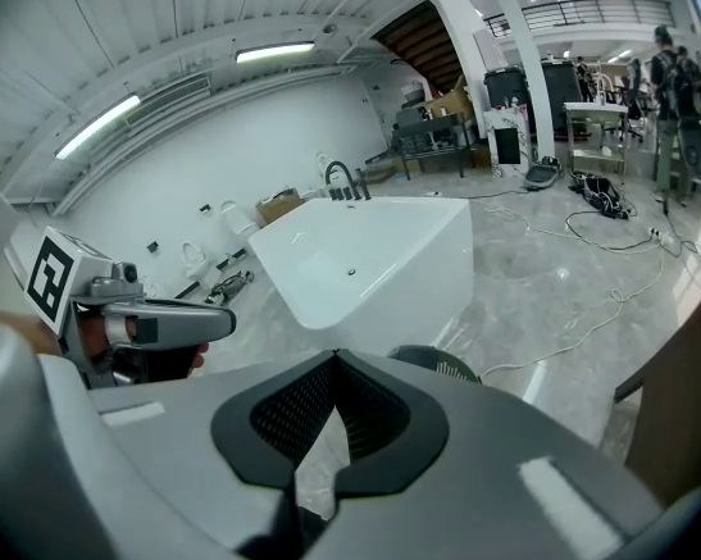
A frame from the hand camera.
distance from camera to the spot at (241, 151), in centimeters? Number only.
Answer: 261.3
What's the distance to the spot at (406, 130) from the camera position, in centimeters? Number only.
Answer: 228.4
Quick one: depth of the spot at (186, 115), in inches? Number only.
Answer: 65.3
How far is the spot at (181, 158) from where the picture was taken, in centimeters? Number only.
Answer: 209.5
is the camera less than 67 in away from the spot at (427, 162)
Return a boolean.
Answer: false
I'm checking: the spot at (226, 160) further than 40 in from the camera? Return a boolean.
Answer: true
